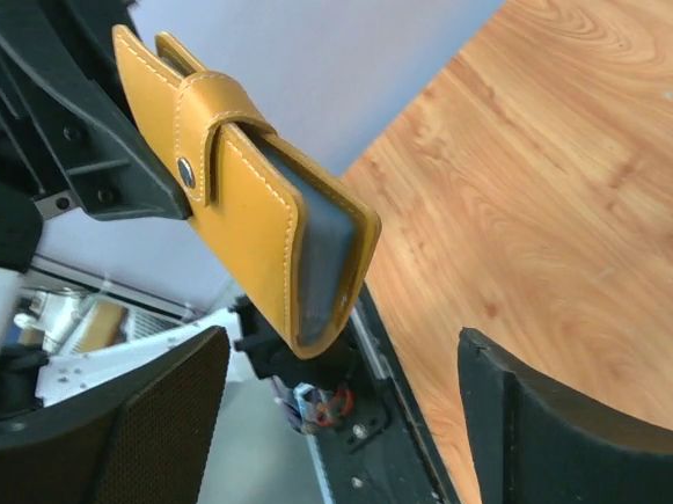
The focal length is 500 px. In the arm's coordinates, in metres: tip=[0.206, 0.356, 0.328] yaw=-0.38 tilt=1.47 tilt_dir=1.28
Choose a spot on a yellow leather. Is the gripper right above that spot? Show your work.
Yellow leather: pixel (195, 110)
Going straight down, the gripper lands at: (342, 340)
Offset right in the image: about 0.001 m
Offset up in the image: about 0.047 m
Image right, in the arm's axes = (cos(yaw), sin(yaw)) = (cos(-0.38), sin(-0.38)) = (0.929, -0.371)
Image up, in the arm's axes = (-sin(yaw), cos(yaw)) = (0.371, 0.929)
Move = offset right * image right + offset up * image up = 0.001 * (0.929, -0.371) + 0.047 * (0.371, 0.929) = (0.018, 0.043) m
Target = tip + move = (0.206, 0.356) + (0.018, 0.043) = (0.224, 0.399) m
Distance to move = sqrt(0.018^2 + 0.043^2) = 0.047 m
Lined up (within 0.02 m)? 0.047 >= 0.02, so no
